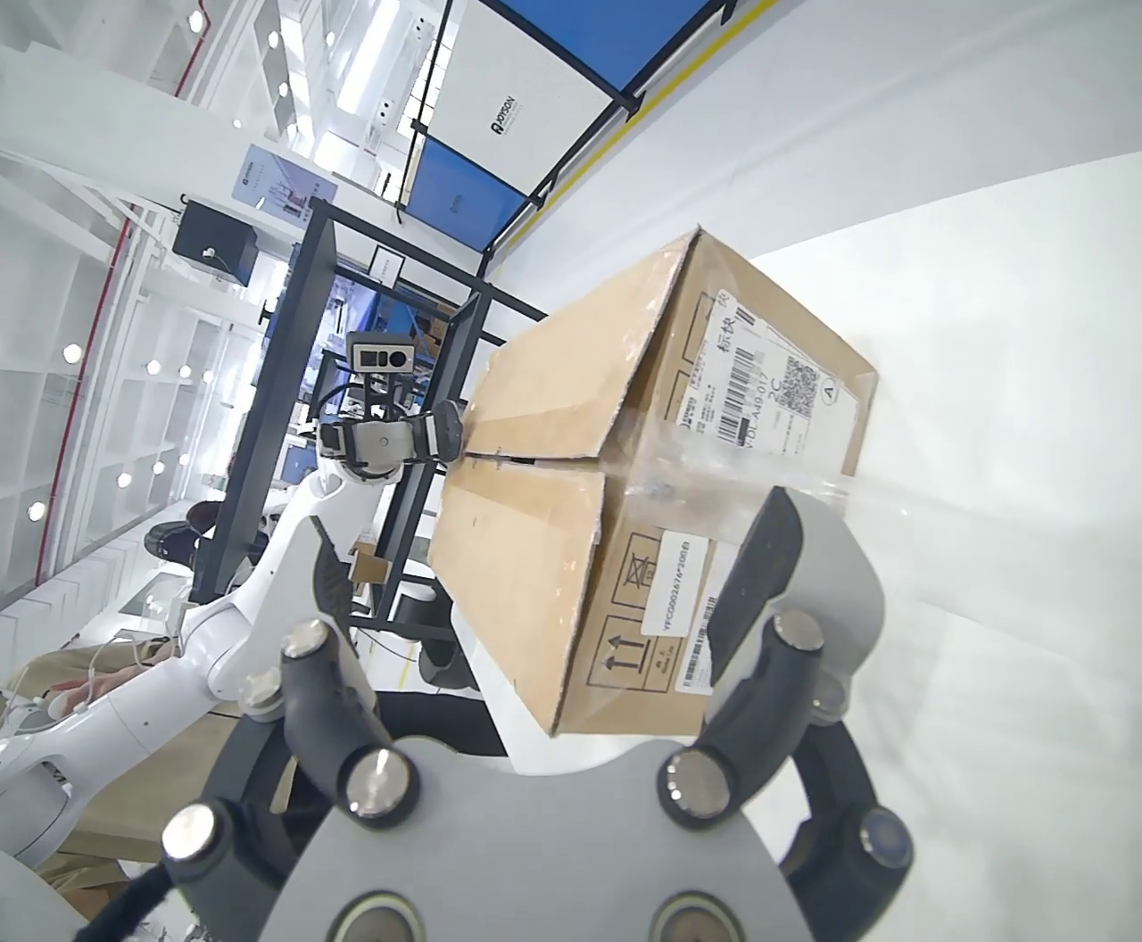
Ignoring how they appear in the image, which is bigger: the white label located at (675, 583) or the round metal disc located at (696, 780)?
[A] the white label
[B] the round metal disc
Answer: [A]
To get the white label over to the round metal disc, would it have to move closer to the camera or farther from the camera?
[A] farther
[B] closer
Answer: [B]
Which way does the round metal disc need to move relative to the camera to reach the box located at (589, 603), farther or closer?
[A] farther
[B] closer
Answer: [A]
